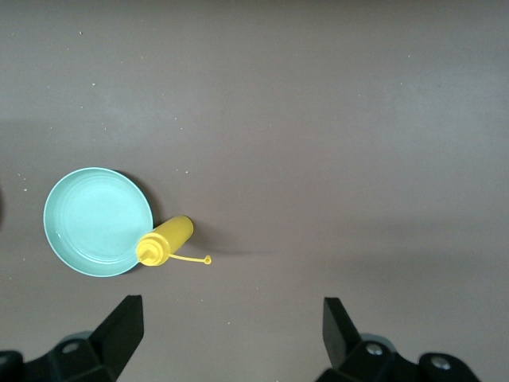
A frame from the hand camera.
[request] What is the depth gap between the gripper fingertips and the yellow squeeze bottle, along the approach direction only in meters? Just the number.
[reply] 0.244
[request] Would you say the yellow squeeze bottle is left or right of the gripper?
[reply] left
